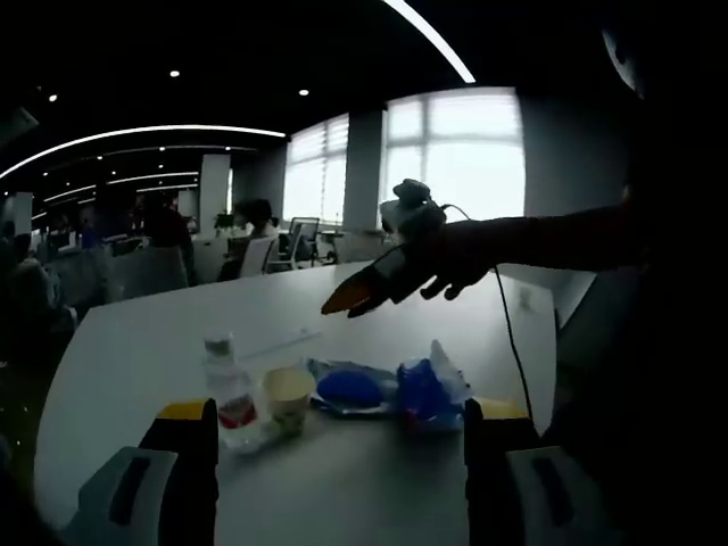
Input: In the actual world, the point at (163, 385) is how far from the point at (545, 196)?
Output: 2.40m
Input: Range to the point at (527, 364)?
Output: 0.43m
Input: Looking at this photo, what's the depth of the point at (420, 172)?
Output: 2.39m
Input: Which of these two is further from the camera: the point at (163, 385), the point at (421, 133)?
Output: The point at (421, 133)
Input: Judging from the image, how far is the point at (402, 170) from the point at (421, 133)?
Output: 0.52m
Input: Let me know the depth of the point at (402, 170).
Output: 2.56m
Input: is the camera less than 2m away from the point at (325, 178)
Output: No
